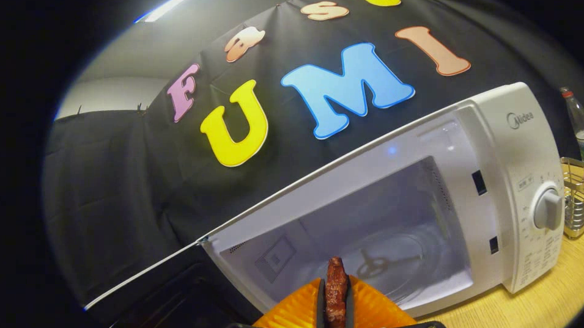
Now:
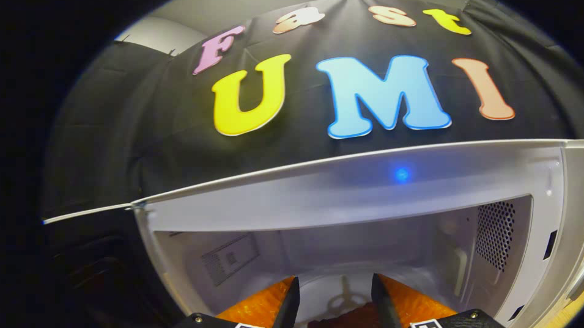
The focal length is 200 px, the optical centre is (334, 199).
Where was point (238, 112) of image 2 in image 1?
[234, 143]
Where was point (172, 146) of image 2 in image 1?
[189, 189]
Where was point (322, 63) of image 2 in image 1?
[285, 78]
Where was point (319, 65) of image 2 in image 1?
[283, 81]
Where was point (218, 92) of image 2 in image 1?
[208, 132]
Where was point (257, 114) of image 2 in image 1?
[251, 140]
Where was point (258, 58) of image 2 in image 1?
[228, 91]
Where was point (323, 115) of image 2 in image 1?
[304, 123]
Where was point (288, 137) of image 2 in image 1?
[284, 151]
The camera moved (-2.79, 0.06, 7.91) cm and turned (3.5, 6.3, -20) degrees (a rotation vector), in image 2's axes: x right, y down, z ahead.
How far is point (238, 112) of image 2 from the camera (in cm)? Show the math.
Same point in image 1: (234, 143)
Lens distortion: too large to triangulate
Depth ≈ 49.7 cm
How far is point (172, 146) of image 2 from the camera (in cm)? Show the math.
Same point in image 1: (189, 189)
Lens distortion: too large to triangulate
Depth ≈ 53.1 cm
